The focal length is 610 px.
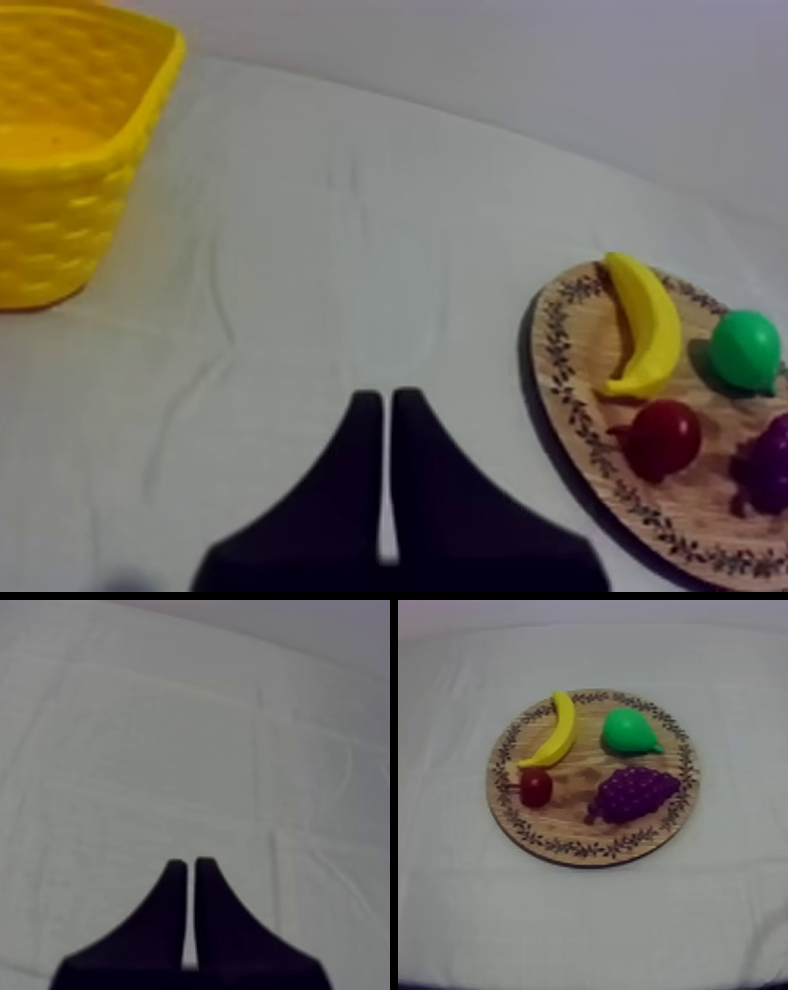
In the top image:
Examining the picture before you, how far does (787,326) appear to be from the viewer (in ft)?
1.988

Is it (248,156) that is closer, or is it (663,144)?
(248,156)

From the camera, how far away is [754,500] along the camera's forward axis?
382 millimetres

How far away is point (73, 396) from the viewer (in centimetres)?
29.1

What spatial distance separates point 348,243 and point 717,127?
57.2 centimetres

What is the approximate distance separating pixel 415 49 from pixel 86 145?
37.4cm

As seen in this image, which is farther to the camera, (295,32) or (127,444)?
(295,32)

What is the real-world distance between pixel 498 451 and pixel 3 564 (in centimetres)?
28.2

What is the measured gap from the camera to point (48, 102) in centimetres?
41.2

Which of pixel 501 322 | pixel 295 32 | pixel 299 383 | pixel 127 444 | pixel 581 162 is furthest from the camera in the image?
pixel 581 162

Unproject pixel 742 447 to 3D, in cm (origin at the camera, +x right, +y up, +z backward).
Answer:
(28.5, -12.2, -42.5)

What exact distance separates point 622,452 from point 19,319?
1.281ft

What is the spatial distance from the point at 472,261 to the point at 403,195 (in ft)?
0.290

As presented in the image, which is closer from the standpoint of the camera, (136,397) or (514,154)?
(136,397)

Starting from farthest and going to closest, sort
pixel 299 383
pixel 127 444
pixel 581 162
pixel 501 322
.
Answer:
pixel 581 162 → pixel 501 322 → pixel 299 383 → pixel 127 444

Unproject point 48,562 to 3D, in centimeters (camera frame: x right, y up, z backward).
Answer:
(-15.4, -12.0, -22.1)

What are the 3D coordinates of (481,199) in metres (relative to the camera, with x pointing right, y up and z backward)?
(0.082, 0.090, -0.562)

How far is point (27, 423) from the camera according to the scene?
0.268m

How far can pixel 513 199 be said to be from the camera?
585 millimetres

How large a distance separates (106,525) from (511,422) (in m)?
0.249

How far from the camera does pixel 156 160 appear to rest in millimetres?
457

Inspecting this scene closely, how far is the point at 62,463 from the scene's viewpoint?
10.25 inches

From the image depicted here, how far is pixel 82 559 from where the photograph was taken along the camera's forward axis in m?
0.229
